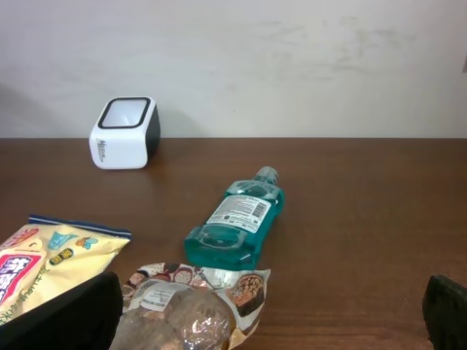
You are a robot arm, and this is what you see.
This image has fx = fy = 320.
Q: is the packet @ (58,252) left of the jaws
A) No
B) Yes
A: B
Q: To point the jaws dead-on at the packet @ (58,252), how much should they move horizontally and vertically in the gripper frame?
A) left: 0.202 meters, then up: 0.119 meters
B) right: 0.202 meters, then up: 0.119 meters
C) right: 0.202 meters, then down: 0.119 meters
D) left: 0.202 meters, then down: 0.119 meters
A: D
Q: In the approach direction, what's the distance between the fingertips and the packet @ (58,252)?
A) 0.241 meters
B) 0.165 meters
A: B
